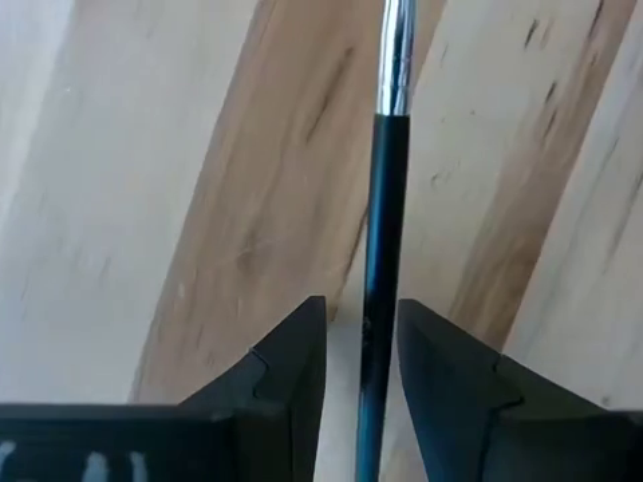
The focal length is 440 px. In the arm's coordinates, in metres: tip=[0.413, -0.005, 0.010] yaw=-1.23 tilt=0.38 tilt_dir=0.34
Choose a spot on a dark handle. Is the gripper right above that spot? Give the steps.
Dark handle: pixel (377, 241)
Spot straight below the gripper: (370, 321)
Offset right in the picture ≈ 0.000 m
Offset up in the picture ≈ 0.019 m
Picture right, in the arm's axes = (cos(yaw), sin(yaw)) = (cos(-1.23), sin(-1.23)) = (0.334, -0.942)
Picture up, in the arm's axes = (-sin(yaw), cos(yaw)) = (0.942, 0.334)
Move = offset right × picture right + offset up × picture up = 0.000 × (0.334, -0.942) + 0.019 × (0.942, 0.334) = (0.018, 0.006) m
Goal = tip + move = (0.413, -0.005) + (0.018, 0.006) = (0.431, 0.001) m
Length of the move = √(0.018² + 0.006²) = 0.019 m
Lined up (within 0.02 m)? 0.019 < 0.02, so yes
